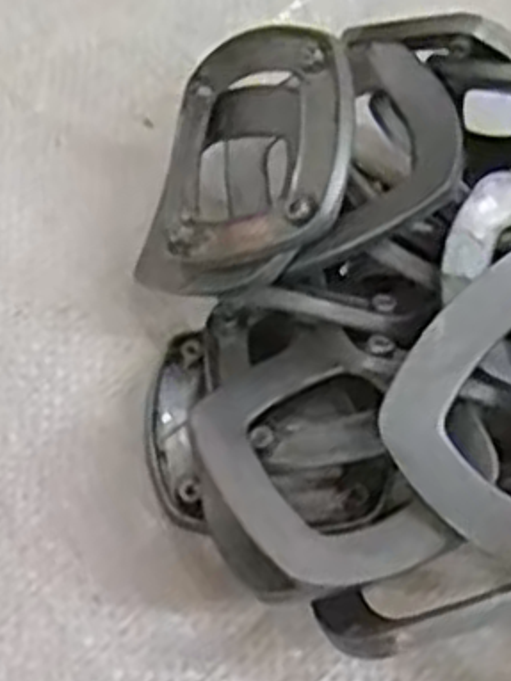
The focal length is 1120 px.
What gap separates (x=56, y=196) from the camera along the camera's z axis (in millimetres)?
321

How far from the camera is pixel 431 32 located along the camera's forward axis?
271 mm

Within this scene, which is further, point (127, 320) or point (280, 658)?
point (127, 320)

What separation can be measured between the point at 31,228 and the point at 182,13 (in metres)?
0.090

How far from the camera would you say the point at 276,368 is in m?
0.276

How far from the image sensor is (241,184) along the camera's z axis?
0.300 meters

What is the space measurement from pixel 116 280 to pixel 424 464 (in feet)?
0.352

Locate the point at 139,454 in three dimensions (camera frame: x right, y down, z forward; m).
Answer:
(-0.029, 0.028, 0.284)

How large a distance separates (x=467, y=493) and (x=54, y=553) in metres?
0.099

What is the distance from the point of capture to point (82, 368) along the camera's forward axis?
0.296 meters

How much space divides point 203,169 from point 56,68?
0.071 m

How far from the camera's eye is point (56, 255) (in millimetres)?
311

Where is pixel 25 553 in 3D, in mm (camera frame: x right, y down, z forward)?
(-55, 51, 271)

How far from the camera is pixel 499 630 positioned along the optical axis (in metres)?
0.278

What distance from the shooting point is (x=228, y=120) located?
0.964ft

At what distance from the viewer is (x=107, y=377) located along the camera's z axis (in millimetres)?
295

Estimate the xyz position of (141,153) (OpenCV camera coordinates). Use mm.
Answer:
(-34, -56, 330)

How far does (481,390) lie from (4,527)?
0.118 metres

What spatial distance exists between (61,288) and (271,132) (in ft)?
0.237
